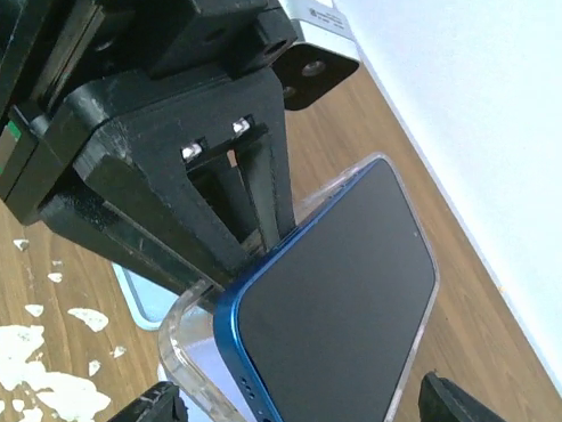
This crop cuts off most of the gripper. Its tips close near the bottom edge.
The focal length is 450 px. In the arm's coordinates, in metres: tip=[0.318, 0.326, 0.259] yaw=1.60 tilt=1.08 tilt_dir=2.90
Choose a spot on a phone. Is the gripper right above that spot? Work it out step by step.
Phone: pixel (318, 329)
Where the gripper would land: (275, 418)
Gap right in the image ≈ 0.014 m
Gap up in the image ≈ 0.027 m
Image right, in the arm's axes = (cos(yaw), sin(yaw)) = (cos(1.60), sin(1.60)) = (-0.029, 1.000)
Image up, in the arm's axes = (-sin(yaw), cos(yaw)) = (-1.000, -0.029)
Move = gap right × image right + gap up × image up = 0.014 × (-0.029, 1.000) + 0.027 × (-1.000, -0.029) = (-0.027, 0.013) m
Target = tip + move = (0.318, 0.326) + (-0.027, 0.013) = (0.291, 0.339) m
Distance to move = √((-0.027)² + 0.013²) = 0.030 m
Lined up (within 0.02 m)? 0.030 ≥ 0.02, so no
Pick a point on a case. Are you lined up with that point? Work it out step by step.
Case: pixel (187, 346)
Where the gripper would land: (275, 418)
Gap right in the image ≈ -0.021 m
Gap up in the image ≈ 0.019 m
Image right, in the arm's axes = (cos(yaw), sin(yaw)) = (cos(1.60), sin(1.60)) = (-0.029, 1.000)
Image up, in the arm's axes = (-sin(yaw), cos(yaw)) = (-1.000, -0.029)
Move = gap right × image right + gap up × image up = -0.021 × (-0.029, 1.000) + 0.019 × (-1.000, -0.029) = (-0.018, -0.022) m
Target = tip + move = (0.318, 0.326) + (-0.018, -0.022) = (0.300, 0.304) m
Distance to move = √((-0.018)² + (-0.022)²) = 0.028 m
Lined up (within 0.02 m)? 0.028 ≥ 0.02, so no
